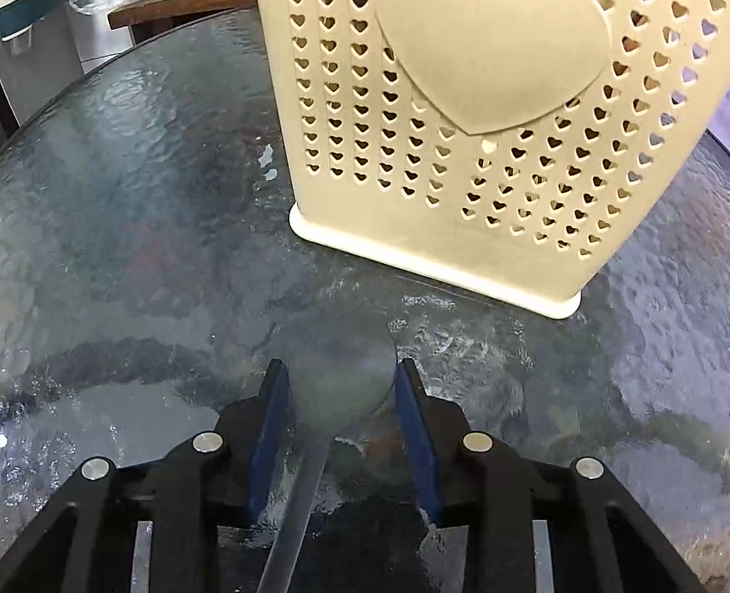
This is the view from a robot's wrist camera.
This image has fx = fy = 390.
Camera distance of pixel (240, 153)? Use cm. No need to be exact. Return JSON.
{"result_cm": 19}
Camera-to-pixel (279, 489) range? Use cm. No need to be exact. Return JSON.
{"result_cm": 11}
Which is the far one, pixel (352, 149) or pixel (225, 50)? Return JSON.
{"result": "pixel (225, 50)"}
